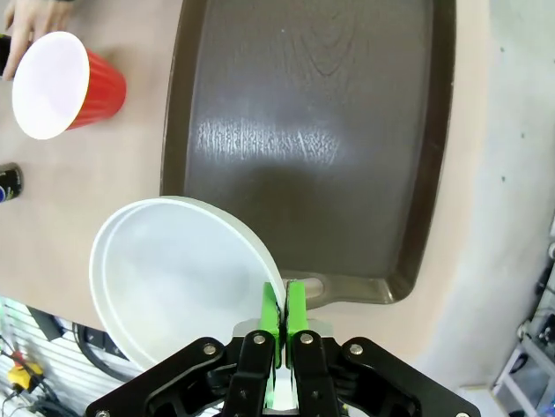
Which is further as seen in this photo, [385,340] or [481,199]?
[481,199]

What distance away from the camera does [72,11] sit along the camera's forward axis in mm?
289

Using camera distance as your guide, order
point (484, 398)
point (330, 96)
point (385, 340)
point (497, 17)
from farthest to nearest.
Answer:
point (484, 398) > point (497, 17) > point (385, 340) > point (330, 96)

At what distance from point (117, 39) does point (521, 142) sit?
1.61 metres

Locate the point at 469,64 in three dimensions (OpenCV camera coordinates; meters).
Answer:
(0.223, -0.168, 0.298)

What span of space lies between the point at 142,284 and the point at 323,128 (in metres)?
0.23

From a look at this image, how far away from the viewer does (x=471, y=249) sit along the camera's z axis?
4.329ft

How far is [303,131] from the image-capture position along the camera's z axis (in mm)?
320

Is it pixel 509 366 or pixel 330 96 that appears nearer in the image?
pixel 330 96

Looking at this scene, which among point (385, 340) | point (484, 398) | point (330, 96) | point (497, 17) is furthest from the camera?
point (484, 398)

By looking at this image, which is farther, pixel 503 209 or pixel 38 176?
pixel 503 209

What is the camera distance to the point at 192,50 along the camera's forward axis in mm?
298

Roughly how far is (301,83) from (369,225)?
168 mm

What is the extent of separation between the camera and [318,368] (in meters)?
0.09

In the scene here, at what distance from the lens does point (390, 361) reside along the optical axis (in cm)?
8.9

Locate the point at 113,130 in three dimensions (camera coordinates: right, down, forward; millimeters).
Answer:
(-188, -90, 327)

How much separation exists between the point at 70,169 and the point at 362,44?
14.53 inches

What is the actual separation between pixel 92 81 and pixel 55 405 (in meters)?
0.86

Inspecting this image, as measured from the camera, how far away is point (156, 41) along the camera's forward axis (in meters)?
0.30

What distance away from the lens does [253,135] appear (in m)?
0.32

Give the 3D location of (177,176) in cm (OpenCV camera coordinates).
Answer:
(-10.6, -3.4, 32.7)

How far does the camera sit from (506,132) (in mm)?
1177

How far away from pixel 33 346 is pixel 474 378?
219.1 cm
